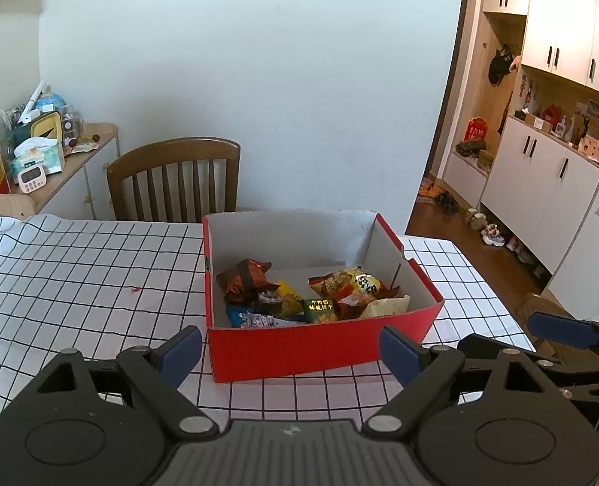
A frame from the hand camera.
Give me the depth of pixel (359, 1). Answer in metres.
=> 0.884
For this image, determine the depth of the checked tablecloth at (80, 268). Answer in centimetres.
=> 46.3
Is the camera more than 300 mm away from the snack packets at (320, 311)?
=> Yep
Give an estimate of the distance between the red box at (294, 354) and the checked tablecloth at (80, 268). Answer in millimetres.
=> 404
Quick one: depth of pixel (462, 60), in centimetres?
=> 234.3
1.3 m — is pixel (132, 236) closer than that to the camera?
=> Yep
